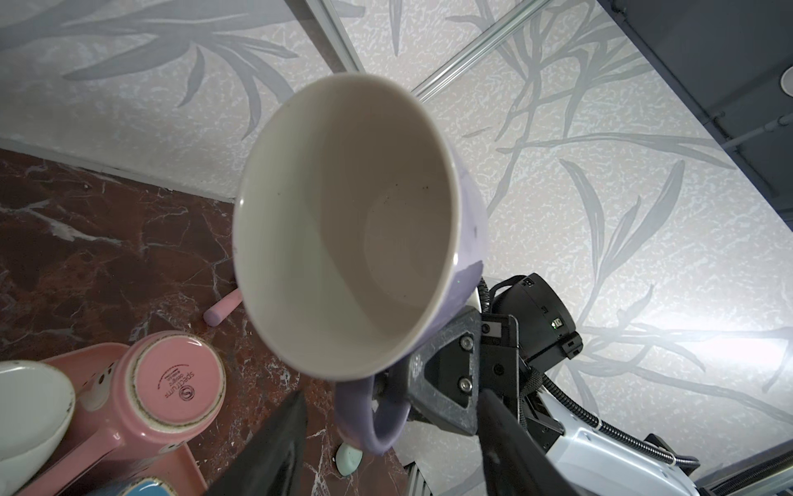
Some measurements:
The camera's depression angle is 9°.
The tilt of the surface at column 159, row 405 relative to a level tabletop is 12°.
